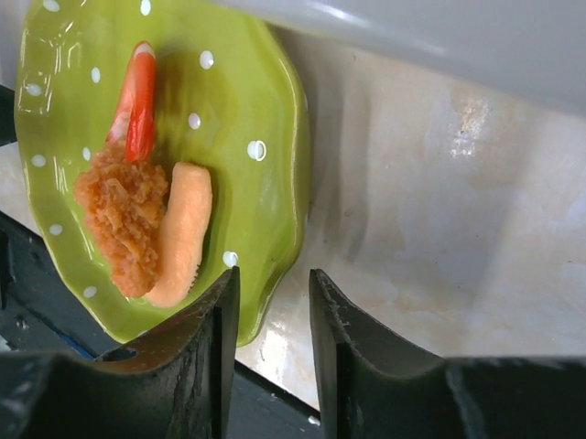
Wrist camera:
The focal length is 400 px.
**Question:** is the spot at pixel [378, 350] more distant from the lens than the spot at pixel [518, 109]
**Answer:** no

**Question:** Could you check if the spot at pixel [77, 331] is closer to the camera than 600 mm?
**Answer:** yes

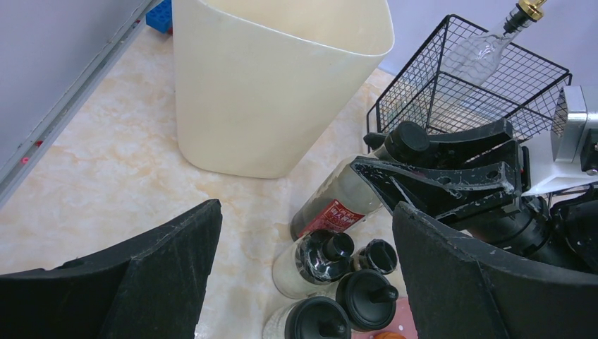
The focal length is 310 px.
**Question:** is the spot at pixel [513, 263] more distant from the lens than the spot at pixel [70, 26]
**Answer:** no

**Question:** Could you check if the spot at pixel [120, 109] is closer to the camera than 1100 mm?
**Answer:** yes

